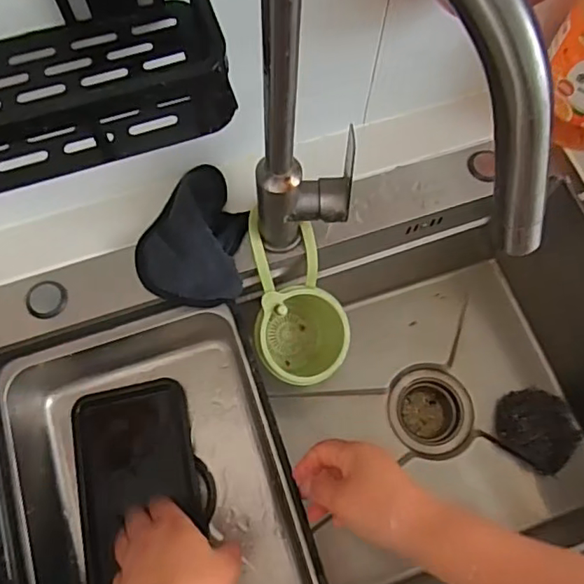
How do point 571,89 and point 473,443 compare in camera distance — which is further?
point 473,443

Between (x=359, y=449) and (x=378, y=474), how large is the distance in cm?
2.7

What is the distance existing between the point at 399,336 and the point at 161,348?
1.029 feet

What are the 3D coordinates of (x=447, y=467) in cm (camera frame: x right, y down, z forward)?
(18.9, 21.3, 67.4)

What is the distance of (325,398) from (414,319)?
15.8cm

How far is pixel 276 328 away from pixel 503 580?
0.350 meters

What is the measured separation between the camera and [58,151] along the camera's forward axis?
357mm

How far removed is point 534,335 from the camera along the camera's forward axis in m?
0.718

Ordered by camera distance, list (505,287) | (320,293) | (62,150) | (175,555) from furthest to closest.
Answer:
1. (505,287)
2. (320,293)
3. (175,555)
4. (62,150)

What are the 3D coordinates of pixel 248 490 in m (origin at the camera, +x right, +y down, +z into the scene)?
(-0.045, 0.204, 0.570)

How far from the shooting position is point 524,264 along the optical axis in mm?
698

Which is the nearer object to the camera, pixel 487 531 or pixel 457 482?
pixel 487 531

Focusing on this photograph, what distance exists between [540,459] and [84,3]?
2.123 feet

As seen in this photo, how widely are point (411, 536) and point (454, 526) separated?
30mm

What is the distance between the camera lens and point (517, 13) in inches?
7.88

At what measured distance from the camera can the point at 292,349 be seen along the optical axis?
63.6 cm

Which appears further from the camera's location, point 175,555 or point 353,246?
point 353,246

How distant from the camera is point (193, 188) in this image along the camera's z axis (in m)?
0.567

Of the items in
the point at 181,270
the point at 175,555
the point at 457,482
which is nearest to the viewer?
the point at 175,555

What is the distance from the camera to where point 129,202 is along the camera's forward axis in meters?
0.579

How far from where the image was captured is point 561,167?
0.618m

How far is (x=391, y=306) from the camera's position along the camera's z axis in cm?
74.7

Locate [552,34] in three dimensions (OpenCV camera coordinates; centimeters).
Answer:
(26.0, -25.6, 55.3)
